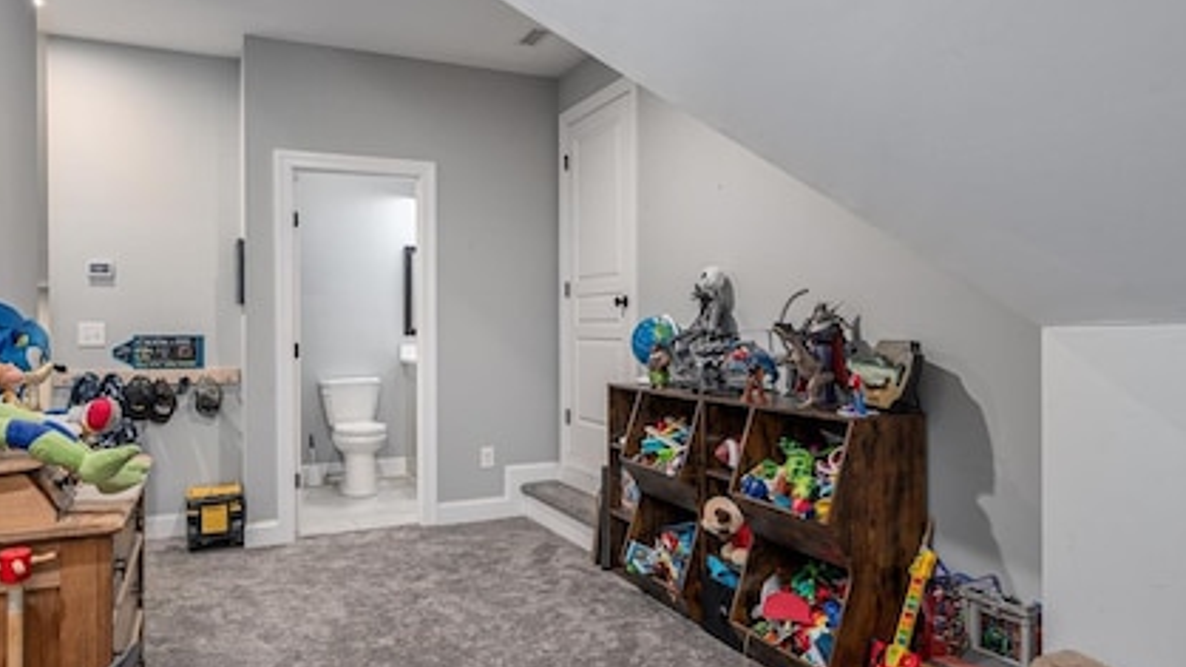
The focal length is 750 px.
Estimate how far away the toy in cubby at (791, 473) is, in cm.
256.1
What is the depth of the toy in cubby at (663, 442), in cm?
333.0
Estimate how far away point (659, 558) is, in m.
3.30
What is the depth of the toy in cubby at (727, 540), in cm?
287.7
